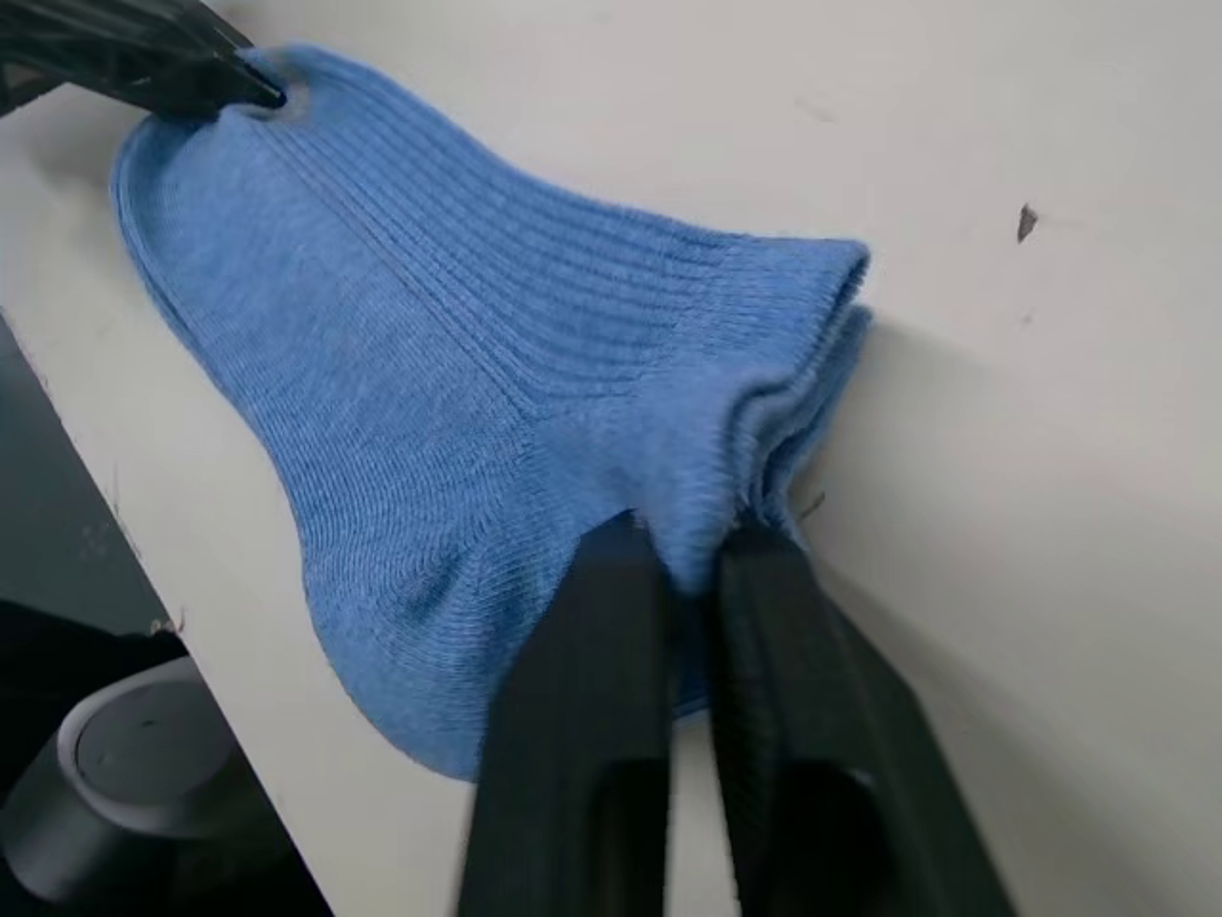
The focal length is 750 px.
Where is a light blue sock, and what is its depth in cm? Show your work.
Pixel: (478, 362)
Edge pixels: (337, 673), (518, 172)
Apparent size = sqrt((518 - 337)**2 + (673 - 172)**2) = 533 px
Physical size ~ 10.5 cm
Distance = focal length * physical size / apparent size = 750 * 10.5 / 533 = 14.8 cm
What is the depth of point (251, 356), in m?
0.171
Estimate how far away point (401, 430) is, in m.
0.140
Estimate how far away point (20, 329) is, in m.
0.207
